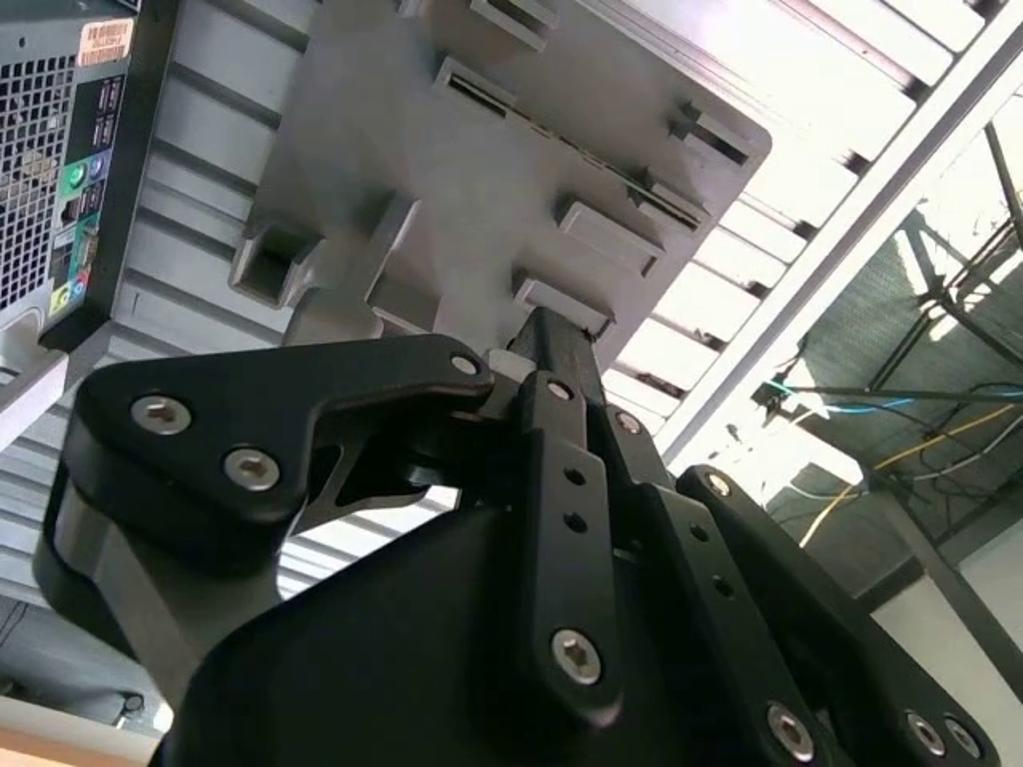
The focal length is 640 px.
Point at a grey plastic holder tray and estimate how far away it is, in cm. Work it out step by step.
Position in the image: (569, 168)
Endpoints: (283, 120), (716, 218)
Size in the image = √((716 - 283)² + (218 - 120)²) = 444 px
Physical size ≈ 21.8 cm
Depth = focal length × physical size / size in the image = 640 × 21.8 / 444 = 31.4 cm
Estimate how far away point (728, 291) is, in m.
0.36
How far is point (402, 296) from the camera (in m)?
0.34
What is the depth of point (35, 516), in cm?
45.6
